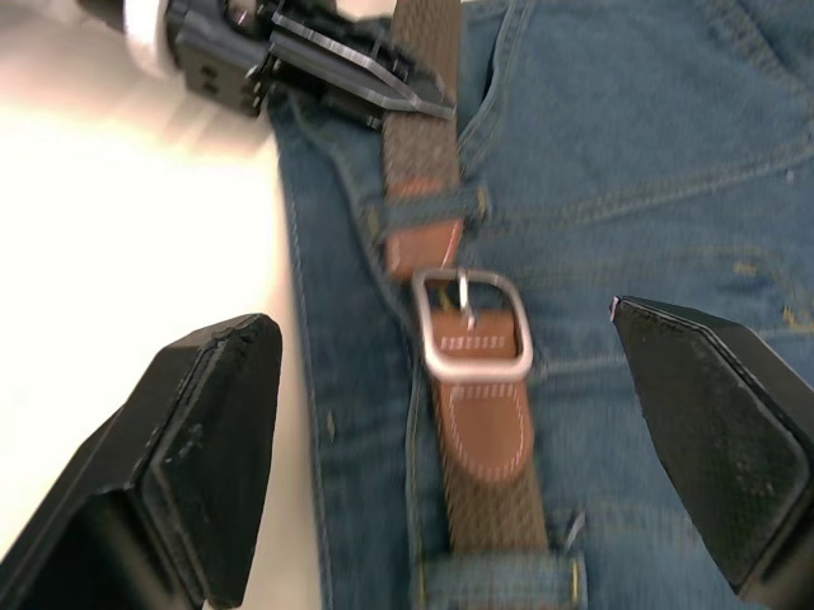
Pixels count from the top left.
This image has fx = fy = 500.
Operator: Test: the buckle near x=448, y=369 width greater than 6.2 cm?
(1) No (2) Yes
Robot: 1
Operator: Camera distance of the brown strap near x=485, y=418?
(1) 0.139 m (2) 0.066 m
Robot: 1
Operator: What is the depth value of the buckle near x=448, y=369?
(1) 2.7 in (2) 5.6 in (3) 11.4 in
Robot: 2
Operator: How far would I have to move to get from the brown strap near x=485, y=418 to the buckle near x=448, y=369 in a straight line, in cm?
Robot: 1.7 cm
